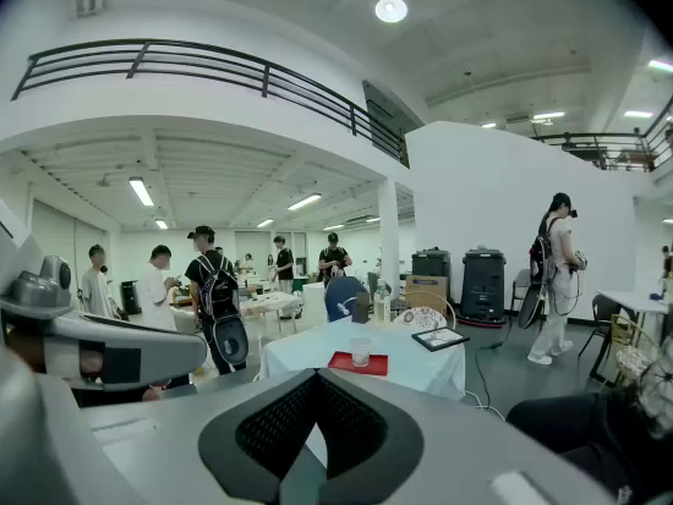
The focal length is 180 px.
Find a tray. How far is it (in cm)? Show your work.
Position in the image: (342, 364)
Edges: (329, 361), (388, 366)
Span in pixels = √((388 - 329)² + (366 - 361)²) = 59 px
Real span ≈ 20.1 cm
Distance = focal length × real span / span in pixels = 180 × 20.1 / 59 = 61.3 cm
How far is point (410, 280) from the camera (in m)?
2.657
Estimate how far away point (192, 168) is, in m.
2.265
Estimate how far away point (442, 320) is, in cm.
108.6
